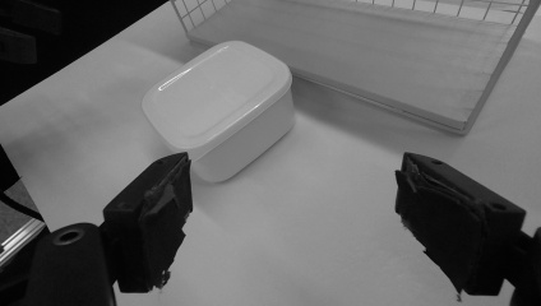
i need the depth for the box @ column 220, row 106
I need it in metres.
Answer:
The box @ column 220, row 106 sits about 0.23 m away.
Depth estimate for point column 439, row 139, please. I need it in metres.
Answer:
Roughly 0.24 m.
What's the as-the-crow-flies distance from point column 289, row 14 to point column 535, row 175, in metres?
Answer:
It comes to 0.33 m.
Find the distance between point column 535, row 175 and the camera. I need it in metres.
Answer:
The depth is 0.20 m.
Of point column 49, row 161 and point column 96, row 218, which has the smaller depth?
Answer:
It looks like point column 96, row 218 is nearer.
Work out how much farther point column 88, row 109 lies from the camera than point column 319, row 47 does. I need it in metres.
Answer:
It's 0.05 m farther away.
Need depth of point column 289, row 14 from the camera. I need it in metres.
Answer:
Around 0.39 m.
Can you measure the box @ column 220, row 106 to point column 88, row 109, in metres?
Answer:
I'd say 0.26 m.
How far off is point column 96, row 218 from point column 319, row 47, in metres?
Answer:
Straight line: 0.31 m.
